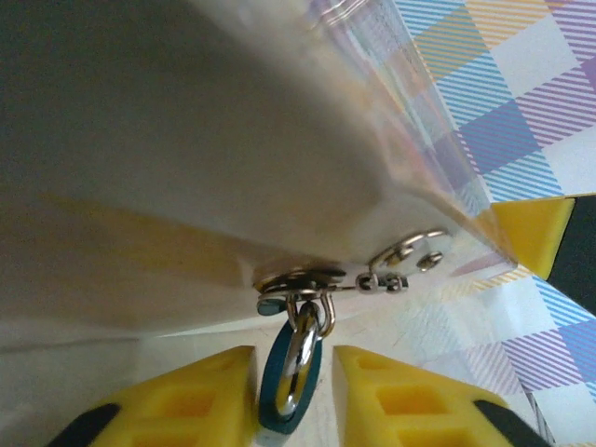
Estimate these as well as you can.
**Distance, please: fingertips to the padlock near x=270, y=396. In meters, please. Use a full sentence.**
The separation between the fingertips and the padlock near x=270, y=396 measures 0.017m.

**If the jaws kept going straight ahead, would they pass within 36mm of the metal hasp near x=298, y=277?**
Yes.

